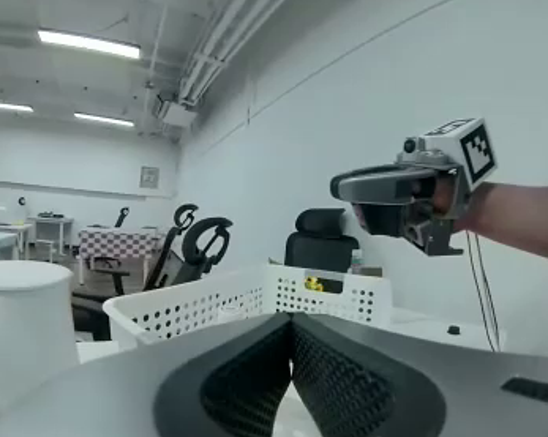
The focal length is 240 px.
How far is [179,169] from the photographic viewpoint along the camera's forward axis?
19.294 ft

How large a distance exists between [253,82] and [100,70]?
318.2 cm

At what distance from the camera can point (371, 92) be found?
1.17 meters

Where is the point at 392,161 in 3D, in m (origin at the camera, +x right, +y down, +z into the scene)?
(0.589, -0.278, 1.082)

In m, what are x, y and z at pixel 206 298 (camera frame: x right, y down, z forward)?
(-0.103, 0.123, 0.354)

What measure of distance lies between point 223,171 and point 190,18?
83.46 inches

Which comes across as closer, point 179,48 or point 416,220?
point 416,220

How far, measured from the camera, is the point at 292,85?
5.956ft

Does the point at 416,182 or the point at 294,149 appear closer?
the point at 416,182

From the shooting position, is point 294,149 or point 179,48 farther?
point 179,48

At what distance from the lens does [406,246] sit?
40.01 inches

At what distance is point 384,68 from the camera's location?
1087mm

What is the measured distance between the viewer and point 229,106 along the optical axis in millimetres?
3044

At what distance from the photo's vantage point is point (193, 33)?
8.974 feet

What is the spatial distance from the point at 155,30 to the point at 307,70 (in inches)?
104.16

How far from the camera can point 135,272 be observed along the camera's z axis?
4077mm

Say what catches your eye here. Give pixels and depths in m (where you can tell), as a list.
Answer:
- white perforated basket [243, 300]: 0.435 m
- counter [441, 333]: 0.562 m
- white jug [15, 321]

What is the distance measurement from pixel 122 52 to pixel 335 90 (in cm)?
249.1
